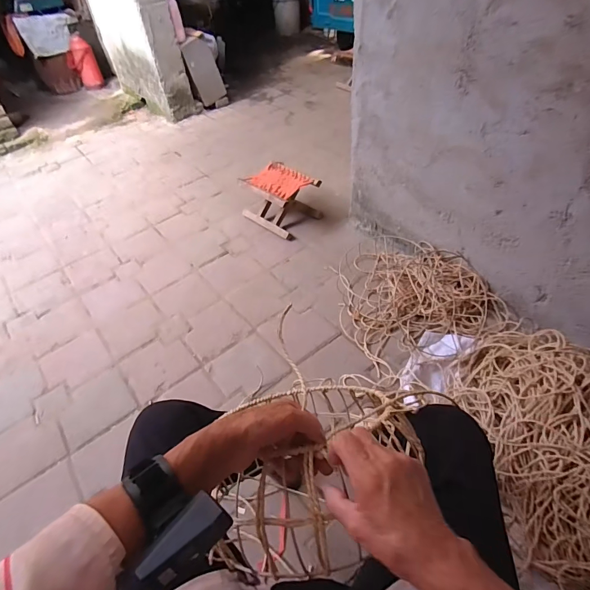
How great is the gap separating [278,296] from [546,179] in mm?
847

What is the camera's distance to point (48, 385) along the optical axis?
1159mm

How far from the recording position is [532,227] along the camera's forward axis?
100.2cm

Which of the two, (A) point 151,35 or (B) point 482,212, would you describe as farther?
(A) point 151,35

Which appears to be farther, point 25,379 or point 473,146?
point 25,379

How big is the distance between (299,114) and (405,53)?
5.568 ft

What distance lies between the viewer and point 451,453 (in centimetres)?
48.5

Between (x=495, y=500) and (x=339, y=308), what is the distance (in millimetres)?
826

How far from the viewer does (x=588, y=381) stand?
86.6cm

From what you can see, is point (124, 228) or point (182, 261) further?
point (124, 228)

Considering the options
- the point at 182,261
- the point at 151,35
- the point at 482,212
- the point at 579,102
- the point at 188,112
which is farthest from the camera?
the point at 188,112

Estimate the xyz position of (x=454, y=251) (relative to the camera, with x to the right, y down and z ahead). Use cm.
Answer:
(53.5, -14.7, 124.7)

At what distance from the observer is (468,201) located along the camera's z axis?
110.5 centimetres

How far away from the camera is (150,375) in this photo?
3.776ft

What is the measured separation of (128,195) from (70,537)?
196.6 cm

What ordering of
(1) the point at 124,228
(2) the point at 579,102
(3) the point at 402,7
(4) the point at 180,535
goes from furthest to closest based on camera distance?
(1) the point at 124,228 > (3) the point at 402,7 > (2) the point at 579,102 > (4) the point at 180,535

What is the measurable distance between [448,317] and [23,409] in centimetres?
133.4

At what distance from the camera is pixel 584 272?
96.4 centimetres

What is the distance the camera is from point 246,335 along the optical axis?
4.024 ft

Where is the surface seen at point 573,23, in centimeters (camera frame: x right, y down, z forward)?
(53.9, -52.5, 71.7)

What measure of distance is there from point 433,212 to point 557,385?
0.631 metres

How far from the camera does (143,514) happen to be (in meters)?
0.291

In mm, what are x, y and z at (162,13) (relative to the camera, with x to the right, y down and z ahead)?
(-796, -1691, 2223)
